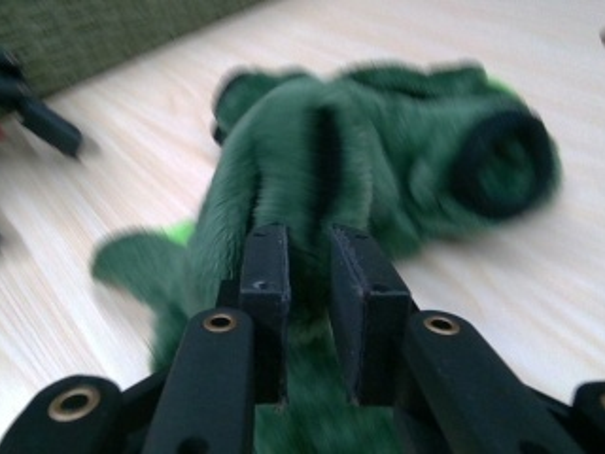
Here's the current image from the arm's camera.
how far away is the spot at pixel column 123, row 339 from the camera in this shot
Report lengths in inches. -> 7.1 inches
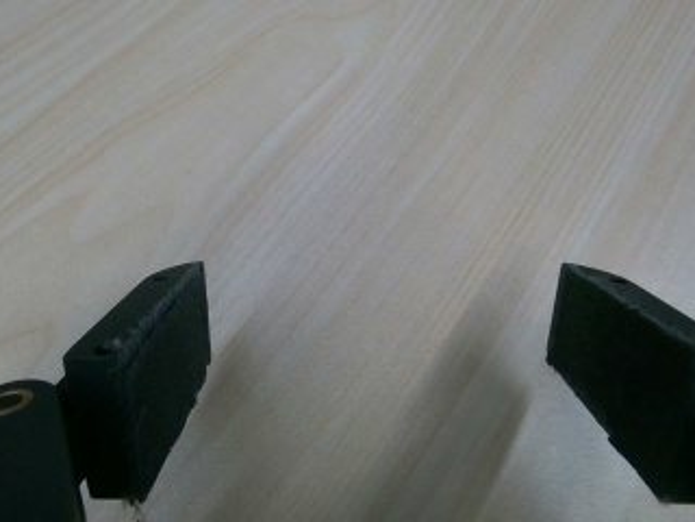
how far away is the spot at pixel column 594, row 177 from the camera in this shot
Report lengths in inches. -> 5.4 inches
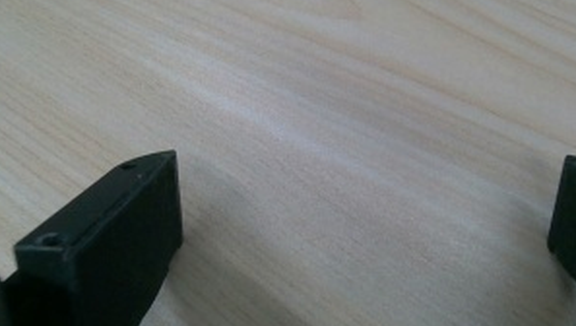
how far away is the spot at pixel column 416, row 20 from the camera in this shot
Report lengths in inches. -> 5.1 inches
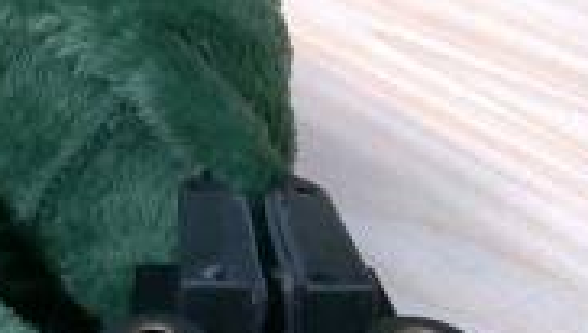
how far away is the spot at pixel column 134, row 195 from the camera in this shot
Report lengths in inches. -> 4.6 inches
